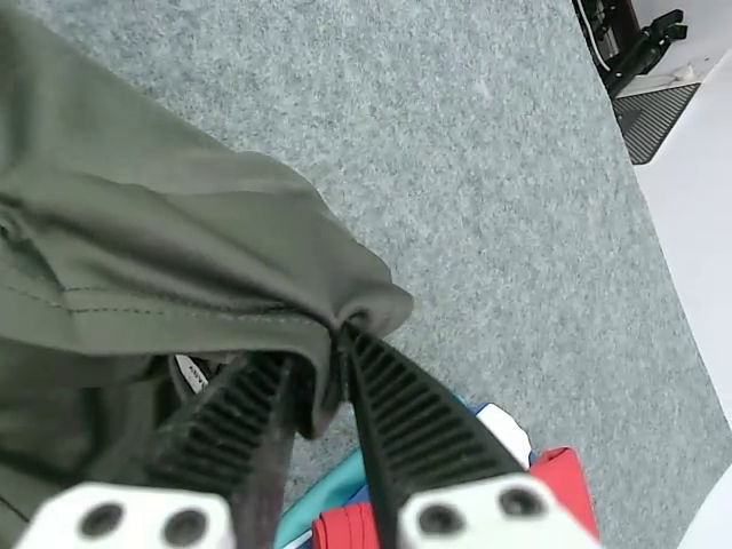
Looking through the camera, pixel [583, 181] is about 38.2 centimeters away.
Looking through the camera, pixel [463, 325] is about 32.6 centimeters away.
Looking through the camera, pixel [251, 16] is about 24.3 centimeters away.
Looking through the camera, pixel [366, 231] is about 28.3 centimeters away.
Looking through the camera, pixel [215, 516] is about 7.3 centimeters away.
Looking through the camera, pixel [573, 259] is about 38.1 centimeters away.
